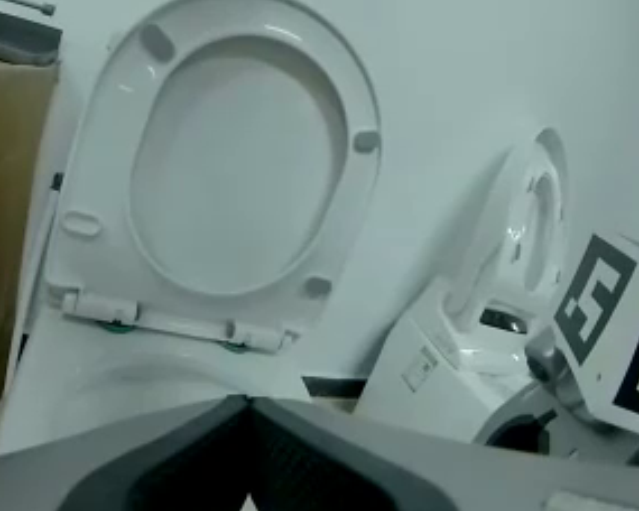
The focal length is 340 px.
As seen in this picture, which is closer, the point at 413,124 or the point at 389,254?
the point at 413,124

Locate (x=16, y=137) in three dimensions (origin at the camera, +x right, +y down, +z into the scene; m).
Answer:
(-0.364, -0.146, 0.296)

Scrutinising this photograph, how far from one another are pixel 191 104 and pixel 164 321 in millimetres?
257

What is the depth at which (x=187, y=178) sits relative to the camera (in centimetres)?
33.2

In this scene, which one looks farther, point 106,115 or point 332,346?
point 332,346

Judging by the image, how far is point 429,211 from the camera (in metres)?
0.816

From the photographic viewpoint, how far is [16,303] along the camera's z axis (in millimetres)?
466

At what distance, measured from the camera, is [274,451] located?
8.5 cm

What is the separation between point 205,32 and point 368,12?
0.398 meters

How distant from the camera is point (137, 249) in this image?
314 millimetres

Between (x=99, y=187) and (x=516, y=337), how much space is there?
94.9cm

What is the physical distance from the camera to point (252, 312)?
424 mm

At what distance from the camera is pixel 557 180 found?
0.849 m

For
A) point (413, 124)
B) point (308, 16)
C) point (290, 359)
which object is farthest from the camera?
point (413, 124)

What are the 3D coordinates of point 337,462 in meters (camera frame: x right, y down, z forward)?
(0.005, 0.044, 0.068)

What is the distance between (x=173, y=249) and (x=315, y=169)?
0.190 metres

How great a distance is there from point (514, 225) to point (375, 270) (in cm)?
33.1

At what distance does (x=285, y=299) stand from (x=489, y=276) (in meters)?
0.510

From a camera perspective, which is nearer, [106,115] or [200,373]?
[106,115]

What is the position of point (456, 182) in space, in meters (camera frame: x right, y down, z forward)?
(0.335, -0.173, 0.813)

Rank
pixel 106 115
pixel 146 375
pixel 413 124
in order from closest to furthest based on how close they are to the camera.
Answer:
pixel 106 115
pixel 146 375
pixel 413 124

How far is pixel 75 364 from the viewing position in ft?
0.917

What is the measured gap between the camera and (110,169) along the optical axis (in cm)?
27.5
